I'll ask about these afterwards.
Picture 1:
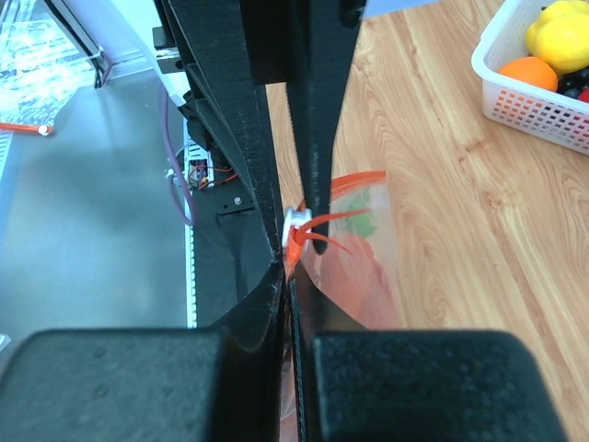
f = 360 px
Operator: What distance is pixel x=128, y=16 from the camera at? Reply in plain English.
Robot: Roughly 363 mm.
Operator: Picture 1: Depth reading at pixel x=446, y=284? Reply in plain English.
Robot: That's 424 mm.
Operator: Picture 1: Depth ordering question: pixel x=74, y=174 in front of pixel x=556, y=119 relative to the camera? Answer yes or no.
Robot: No.
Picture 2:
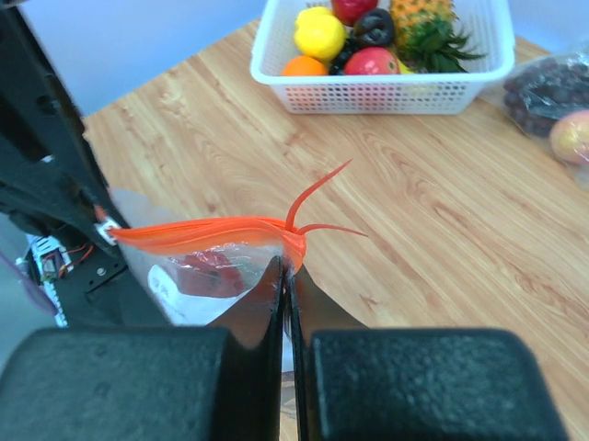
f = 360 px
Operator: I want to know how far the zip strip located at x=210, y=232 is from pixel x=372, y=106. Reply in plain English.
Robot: Looks like 451 mm.
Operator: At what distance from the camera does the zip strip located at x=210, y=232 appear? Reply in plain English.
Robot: Approximately 153 mm.
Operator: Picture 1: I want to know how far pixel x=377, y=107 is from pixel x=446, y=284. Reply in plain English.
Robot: Around 291 mm, point to point.
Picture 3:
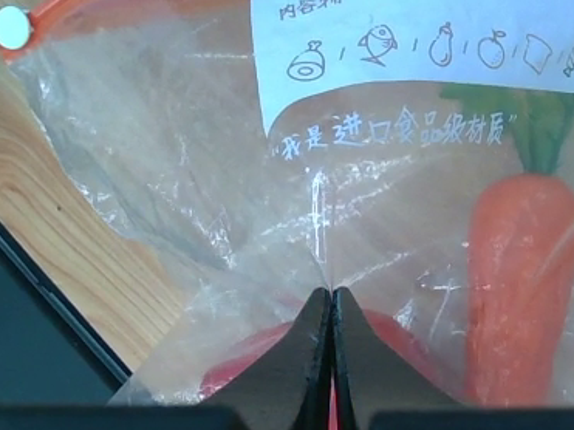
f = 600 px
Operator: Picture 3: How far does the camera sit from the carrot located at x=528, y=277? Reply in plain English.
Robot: Maybe 230 mm.
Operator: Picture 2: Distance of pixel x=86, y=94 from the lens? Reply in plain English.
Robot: Its depth is about 701 mm.
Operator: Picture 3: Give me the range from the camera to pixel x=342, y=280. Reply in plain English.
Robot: Somewhere near 253 mm.
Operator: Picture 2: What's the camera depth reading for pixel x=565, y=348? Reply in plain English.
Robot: It's 374 mm away.
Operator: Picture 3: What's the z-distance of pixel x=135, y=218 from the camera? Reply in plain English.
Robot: I'd estimate 301 mm.
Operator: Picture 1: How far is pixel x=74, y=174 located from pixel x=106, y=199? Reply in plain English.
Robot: ~95 mm
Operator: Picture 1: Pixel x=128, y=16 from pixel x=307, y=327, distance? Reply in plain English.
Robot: Approximately 406 mm.
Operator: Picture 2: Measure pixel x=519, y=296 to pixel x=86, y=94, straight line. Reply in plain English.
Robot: Best guess: 807 mm.
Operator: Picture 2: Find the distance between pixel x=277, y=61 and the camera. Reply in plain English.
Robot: The depth is 565 mm.
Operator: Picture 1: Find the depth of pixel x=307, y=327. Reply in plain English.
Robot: Pixel x=307, y=327 sits about 77 mm away.
